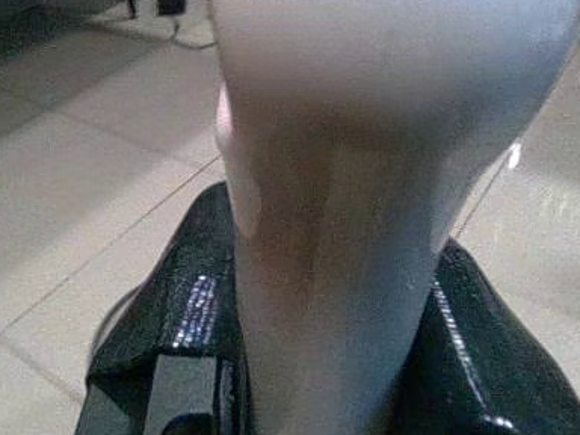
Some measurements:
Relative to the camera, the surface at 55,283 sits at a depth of 97 cm.
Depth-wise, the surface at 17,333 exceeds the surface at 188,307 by 83 cm.
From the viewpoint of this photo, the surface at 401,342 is 6 cm away.
